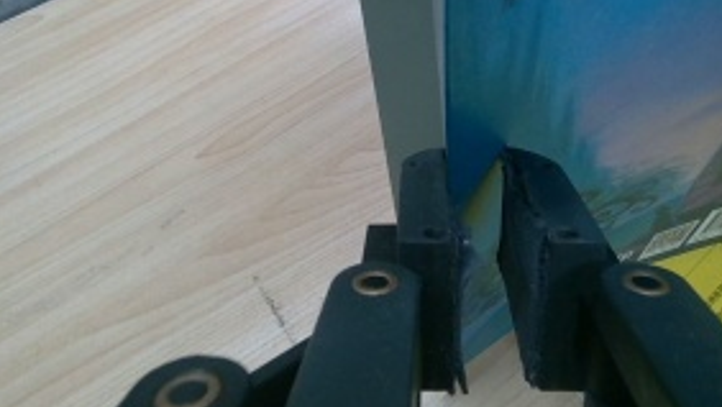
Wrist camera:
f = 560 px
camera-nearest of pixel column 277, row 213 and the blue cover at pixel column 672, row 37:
blue cover at pixel column 672, row 37
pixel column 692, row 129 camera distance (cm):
15.1
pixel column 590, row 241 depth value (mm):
73
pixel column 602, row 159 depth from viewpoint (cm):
14.4
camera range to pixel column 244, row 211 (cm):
29.0
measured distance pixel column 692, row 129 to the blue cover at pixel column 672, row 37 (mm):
66
